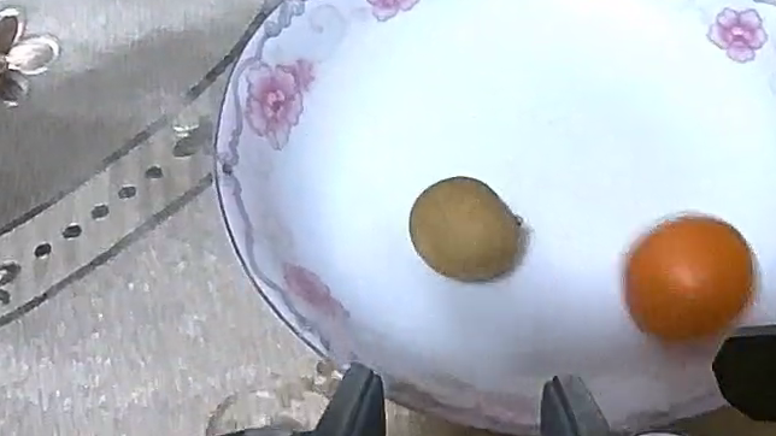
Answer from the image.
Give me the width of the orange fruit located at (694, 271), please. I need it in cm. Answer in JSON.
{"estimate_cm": 3.2}
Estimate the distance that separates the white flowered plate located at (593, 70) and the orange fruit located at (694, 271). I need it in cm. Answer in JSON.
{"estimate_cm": 9.4}
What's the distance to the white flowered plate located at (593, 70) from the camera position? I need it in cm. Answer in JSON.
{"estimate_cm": 28.2}
